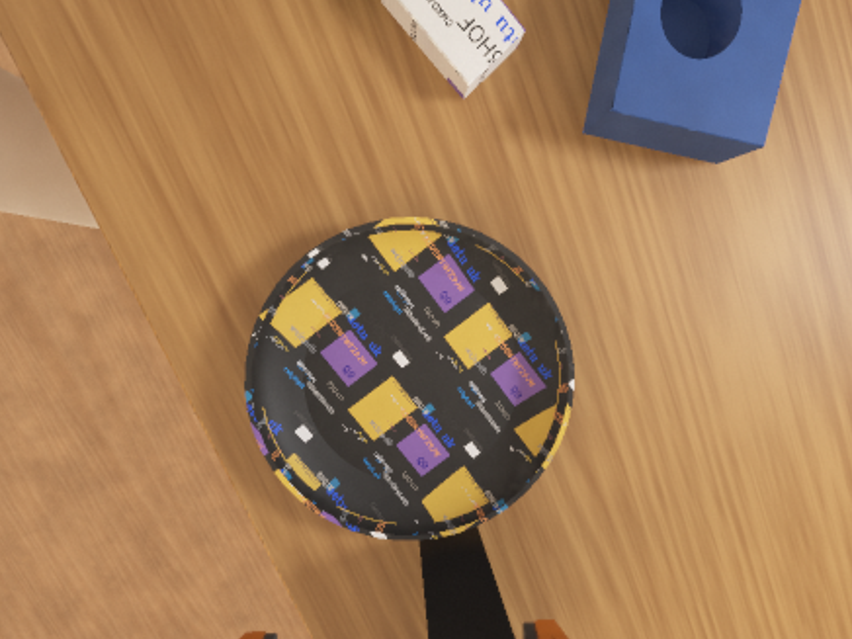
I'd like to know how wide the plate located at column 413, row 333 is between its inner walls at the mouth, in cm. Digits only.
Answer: 16
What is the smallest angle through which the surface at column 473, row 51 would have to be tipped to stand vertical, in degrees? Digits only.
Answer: 90
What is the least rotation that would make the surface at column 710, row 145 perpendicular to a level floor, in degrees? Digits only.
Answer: 1
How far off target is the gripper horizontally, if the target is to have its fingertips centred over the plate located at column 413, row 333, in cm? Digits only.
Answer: 1
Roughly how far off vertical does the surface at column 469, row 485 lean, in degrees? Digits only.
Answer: 64
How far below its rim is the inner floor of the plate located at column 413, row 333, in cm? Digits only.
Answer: 2
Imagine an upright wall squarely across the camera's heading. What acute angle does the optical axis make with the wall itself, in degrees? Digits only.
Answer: 5
